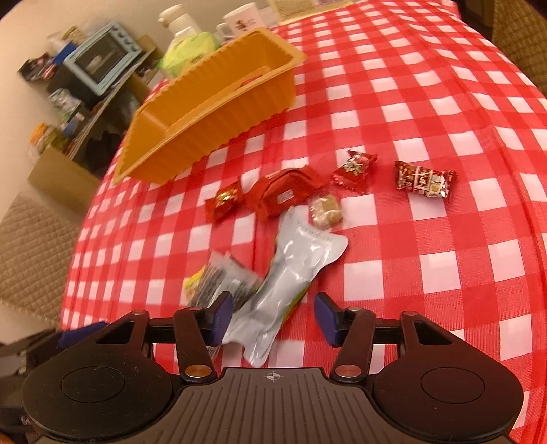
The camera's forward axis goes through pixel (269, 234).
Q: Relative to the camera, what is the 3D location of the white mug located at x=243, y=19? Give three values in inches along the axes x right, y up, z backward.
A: (-2.6, 19.2, -16.4)
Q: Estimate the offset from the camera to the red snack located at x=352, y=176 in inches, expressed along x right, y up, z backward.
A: (2.5, 1.9, -7.7)
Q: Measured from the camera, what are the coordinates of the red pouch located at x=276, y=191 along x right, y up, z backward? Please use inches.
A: (0.1, 1.4, -8.0)
